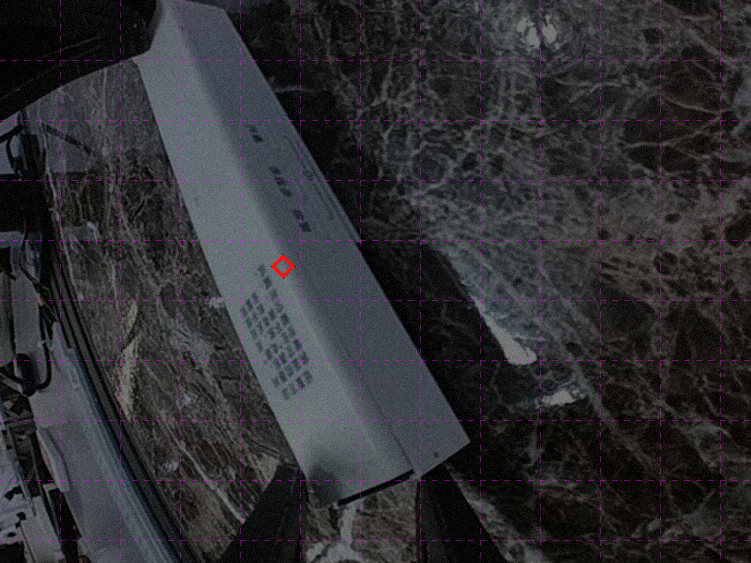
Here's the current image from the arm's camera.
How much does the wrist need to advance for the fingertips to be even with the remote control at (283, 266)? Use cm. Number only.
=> 2.0
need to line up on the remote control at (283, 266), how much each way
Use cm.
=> left by 1.6, up by 4.2
